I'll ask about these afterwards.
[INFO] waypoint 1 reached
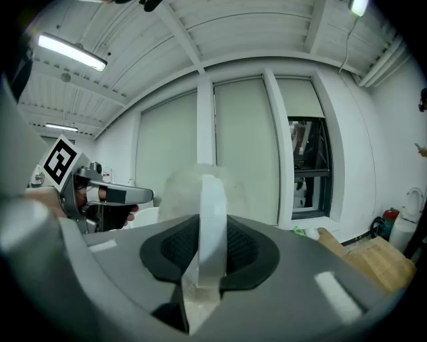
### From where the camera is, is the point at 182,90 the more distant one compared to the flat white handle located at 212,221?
Yes

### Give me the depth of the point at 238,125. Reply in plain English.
1.3 m, roughly.

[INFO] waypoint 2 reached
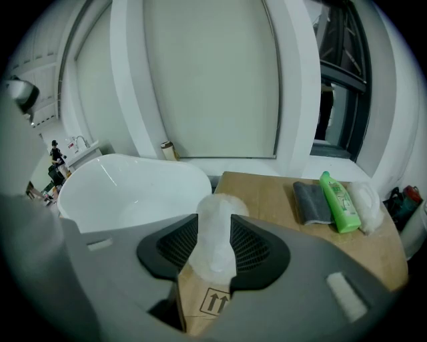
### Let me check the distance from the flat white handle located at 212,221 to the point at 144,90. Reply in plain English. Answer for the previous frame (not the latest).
2.5 m or so.

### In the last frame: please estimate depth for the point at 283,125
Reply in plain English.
The depth is 0.5 m.

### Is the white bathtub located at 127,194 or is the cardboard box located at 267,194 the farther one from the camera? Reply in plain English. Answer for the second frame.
I'd go with the white bathtub.

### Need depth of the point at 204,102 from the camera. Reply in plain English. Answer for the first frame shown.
1.3 m, roughly.

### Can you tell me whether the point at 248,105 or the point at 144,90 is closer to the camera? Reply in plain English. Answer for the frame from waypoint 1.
The point at 248,105 is nearer.

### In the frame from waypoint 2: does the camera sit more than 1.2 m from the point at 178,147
No

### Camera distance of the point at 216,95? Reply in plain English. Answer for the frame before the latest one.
Close to 1.4 m.

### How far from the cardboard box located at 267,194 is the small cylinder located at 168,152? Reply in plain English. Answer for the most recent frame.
Best guess: 0.7 m.

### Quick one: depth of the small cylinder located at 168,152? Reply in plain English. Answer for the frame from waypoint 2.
It's about 0.7 m away.

